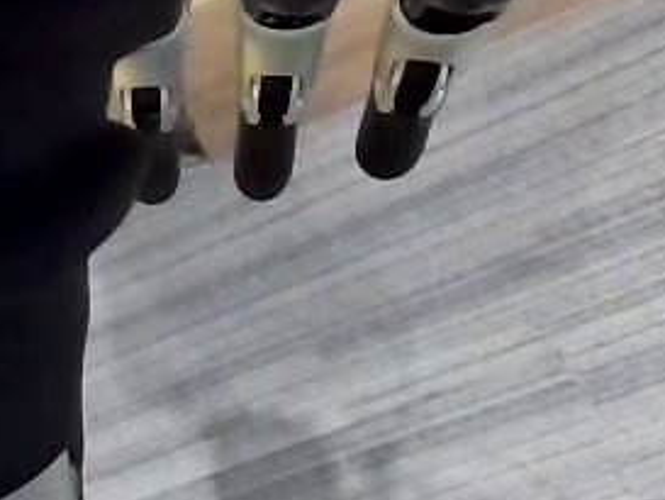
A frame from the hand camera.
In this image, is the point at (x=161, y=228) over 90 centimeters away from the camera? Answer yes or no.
No
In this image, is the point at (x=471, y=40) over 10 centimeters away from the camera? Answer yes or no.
Yes
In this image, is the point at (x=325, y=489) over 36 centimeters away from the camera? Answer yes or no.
Yes
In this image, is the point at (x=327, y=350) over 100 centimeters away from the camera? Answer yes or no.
No
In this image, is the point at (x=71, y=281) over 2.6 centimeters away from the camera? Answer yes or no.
Yes
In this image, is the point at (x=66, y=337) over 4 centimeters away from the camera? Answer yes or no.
Yes
